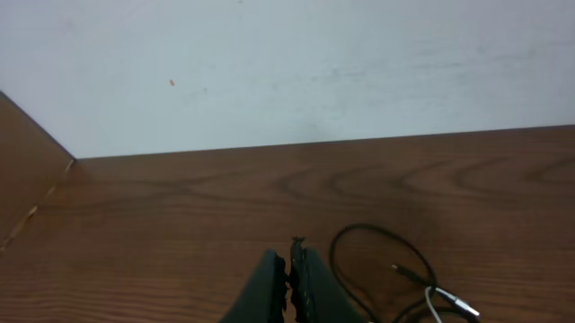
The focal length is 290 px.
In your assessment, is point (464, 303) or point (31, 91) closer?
point (464, 303)

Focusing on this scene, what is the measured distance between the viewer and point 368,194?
470 mm

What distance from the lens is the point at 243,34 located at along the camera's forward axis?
1.384 feet

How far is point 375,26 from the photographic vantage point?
395 millimetres

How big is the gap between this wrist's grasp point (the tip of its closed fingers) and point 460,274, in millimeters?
363

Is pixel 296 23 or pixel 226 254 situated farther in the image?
pixel 226 254

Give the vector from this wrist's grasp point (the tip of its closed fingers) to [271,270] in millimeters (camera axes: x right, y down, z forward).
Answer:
(-4, -6, -20)

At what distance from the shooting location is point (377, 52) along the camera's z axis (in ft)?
1.389

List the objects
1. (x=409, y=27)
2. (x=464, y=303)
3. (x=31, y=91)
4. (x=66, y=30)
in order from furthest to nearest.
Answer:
(x=31, y=91)
(x=66, y=30)
(x=409, y=27)
(x=464, y=303)

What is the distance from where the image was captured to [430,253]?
1.278ft

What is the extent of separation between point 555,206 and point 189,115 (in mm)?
596

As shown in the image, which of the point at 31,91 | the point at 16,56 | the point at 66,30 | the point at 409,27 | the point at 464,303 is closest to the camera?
the point at 464,303

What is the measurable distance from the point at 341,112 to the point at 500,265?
0.315 m

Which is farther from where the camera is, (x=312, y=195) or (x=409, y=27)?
(x=312, y=195)

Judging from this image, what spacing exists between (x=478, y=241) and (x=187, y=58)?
501 millimetres

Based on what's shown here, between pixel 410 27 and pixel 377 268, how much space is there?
0.329m

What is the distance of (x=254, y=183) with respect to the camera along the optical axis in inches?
20.89

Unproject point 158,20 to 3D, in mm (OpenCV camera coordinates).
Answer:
(-190, -205, 418)

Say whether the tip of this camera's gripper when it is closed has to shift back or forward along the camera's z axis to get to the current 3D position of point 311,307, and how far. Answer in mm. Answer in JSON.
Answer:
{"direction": "back", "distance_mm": 34}

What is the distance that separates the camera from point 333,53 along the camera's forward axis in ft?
1.414

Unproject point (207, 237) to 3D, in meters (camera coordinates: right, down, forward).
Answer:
(-0.135, 0.122, 0.474)

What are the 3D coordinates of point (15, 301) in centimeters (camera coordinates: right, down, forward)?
(-43.9, 22.2, 46.4)

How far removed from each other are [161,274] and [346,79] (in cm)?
41.8

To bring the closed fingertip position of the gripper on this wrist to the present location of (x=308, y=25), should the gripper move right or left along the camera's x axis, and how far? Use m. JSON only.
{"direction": "right", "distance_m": 0.027}

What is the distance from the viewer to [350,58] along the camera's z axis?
434 millimetres

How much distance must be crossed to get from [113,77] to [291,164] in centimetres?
34.5

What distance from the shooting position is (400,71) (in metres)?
0.442
